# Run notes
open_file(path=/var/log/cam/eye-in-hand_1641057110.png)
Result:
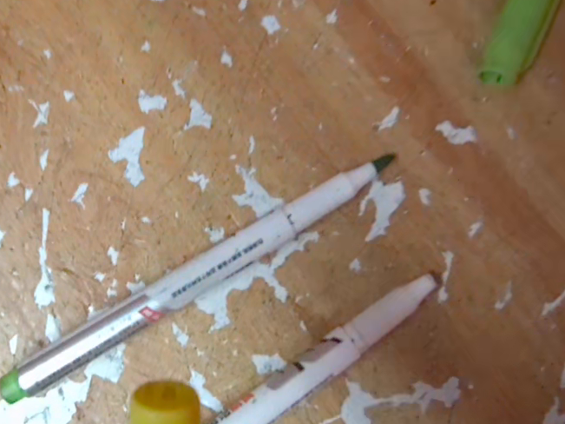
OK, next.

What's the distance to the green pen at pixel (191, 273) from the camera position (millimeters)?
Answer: 173 millimeters
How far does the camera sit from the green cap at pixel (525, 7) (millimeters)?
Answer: 185 millimeters
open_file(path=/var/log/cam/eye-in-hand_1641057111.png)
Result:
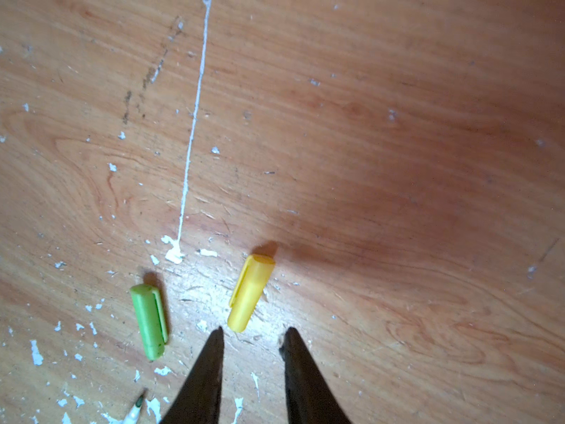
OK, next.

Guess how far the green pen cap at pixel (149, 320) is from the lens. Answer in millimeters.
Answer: 131 millimeters
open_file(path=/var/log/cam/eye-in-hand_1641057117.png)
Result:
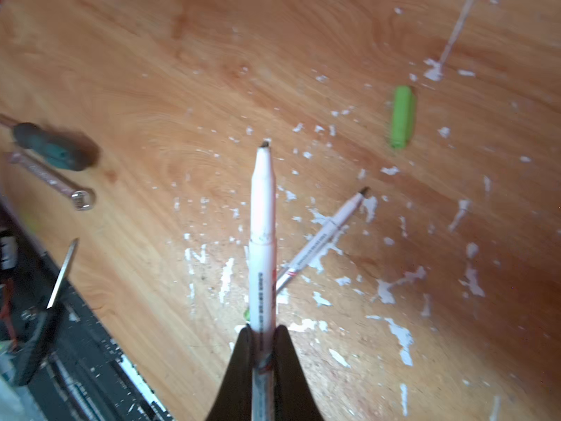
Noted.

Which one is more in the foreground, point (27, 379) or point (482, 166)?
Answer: point (482, 166)
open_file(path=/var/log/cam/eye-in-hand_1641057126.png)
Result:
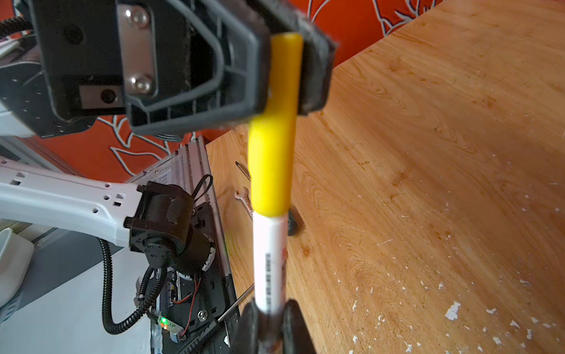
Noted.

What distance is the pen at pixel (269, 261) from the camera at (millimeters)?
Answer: 80 millimeters
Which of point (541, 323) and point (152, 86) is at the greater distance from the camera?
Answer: point (541, 323)
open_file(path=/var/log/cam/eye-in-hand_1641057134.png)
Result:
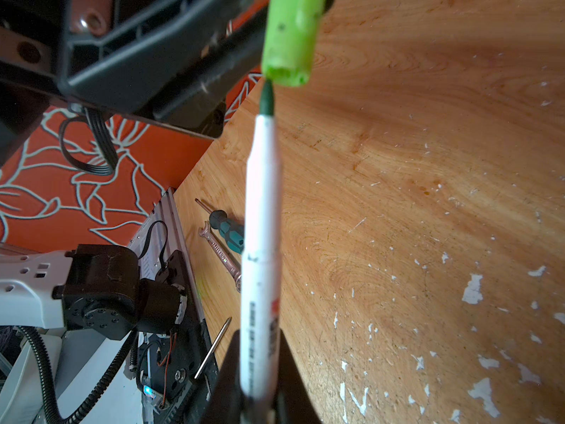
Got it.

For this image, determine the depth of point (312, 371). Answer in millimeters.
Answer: 211 millimeters
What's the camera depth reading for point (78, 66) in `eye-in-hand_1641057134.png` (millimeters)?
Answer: 66 millimeters
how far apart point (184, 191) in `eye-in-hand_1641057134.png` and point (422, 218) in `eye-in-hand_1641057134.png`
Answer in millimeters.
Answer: 450 millimeters
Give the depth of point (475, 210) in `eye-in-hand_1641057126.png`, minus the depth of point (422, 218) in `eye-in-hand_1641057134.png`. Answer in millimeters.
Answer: 135 millimeters
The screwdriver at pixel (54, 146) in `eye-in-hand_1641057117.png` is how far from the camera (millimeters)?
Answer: 227 millimeters
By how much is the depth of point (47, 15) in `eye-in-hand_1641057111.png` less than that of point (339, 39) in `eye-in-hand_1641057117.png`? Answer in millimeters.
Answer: 92 millimeters
